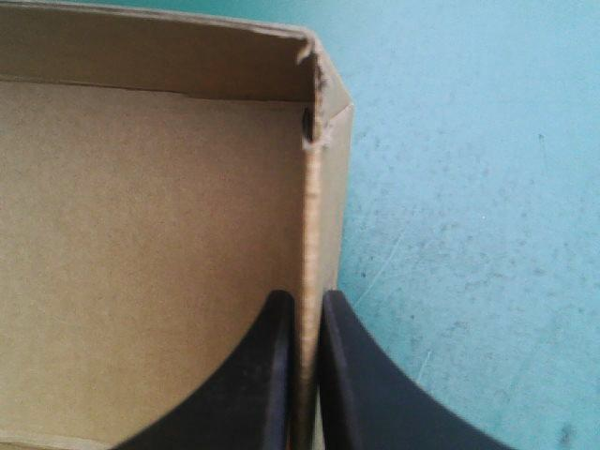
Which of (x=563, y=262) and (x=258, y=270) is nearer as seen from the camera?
(x=258, y=270)

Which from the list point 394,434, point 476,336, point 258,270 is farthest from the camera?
point 476,336

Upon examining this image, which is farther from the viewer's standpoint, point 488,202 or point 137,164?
point 488,202

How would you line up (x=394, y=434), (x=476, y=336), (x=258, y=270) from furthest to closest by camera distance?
1. (x=476, y=336)
2. (x=258, y=270)
3. (x=394, y=434)

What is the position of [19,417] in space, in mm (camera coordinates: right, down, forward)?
(-125, 96, 208)

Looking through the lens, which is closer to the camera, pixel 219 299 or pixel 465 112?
pixel 219 299

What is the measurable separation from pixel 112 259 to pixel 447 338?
0.161 m

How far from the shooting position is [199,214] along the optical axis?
0.605 ft

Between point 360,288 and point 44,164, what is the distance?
155 mm

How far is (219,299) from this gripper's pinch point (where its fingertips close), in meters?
0.073

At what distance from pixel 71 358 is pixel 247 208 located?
9.9cm

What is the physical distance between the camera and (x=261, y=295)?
0.185m

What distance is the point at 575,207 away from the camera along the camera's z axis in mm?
237

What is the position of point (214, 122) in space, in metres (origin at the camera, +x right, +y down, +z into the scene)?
(-0.033, -0.032, 0.181)

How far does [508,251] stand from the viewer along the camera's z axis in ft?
0.772

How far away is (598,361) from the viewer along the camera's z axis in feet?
0.736

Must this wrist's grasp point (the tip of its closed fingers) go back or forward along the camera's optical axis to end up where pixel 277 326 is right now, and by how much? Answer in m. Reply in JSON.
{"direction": "back", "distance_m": 0.025}

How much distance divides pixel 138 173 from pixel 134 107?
2.6cm

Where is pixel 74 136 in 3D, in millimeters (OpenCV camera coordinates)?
(-91, -27, 189)

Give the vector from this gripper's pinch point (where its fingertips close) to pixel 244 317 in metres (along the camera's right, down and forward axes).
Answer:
(-0.023, 0.014, 0.064)

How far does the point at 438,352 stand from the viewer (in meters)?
0.230

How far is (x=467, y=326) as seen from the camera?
0.231 metres

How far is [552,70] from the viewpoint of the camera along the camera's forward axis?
248 mm

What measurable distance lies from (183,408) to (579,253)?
0.226 meters

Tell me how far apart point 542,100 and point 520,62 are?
0.078 feet

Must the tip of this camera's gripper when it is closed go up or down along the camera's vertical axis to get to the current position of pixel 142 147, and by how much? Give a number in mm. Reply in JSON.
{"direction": "up", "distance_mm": 54}

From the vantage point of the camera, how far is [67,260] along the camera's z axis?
0.629 ft
